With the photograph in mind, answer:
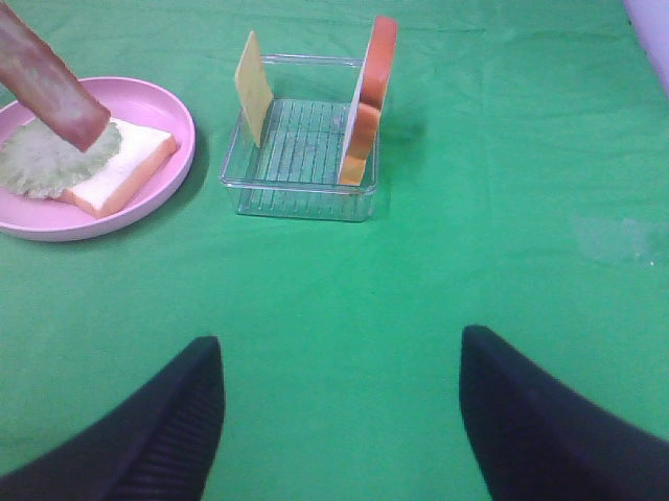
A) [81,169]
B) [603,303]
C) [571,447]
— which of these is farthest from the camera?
[81,169]

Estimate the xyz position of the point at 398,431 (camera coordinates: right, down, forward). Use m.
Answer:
(0.042, 0.132, 0.346)

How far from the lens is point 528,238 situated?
451mm

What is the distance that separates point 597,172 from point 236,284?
353 mm

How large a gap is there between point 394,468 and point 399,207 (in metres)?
0.223

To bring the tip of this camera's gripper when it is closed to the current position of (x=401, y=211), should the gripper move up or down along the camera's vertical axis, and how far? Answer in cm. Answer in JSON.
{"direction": "up", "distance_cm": 4.9}

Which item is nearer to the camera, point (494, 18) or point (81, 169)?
point (81, 169)

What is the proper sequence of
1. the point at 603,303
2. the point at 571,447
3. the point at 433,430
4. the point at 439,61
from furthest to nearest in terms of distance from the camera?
1. the point at 439,61
2. the point at 603,303
3. the point at 433,430
4. the point at 571,447

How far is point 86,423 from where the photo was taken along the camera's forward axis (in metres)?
0.350

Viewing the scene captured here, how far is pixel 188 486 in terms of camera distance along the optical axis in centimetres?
9.4

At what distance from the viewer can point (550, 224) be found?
460mm

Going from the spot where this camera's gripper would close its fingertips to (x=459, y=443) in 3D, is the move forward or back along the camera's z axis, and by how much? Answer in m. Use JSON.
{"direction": "forward", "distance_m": 0.221}

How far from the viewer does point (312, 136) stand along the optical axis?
1.755ft

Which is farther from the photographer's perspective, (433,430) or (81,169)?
(81,169)

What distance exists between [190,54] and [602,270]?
1.647 feet

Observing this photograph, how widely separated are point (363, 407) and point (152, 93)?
15.00 inches

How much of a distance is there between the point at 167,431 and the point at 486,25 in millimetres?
695

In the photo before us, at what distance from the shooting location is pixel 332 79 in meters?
0.592

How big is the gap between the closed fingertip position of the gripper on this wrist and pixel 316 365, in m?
0.264

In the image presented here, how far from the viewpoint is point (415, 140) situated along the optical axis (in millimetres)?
532

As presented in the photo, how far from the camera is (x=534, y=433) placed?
0.083 meters

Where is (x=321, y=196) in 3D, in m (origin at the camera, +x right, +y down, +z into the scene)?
(-0.012, -0.030, 0.447)

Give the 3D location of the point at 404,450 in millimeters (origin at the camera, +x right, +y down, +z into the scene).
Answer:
(44, 141, 338)

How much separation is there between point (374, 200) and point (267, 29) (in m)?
0.319

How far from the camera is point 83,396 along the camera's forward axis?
1.187 feet

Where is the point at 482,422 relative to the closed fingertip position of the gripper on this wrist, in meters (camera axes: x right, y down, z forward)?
(0.030, 0.007, -0.014)
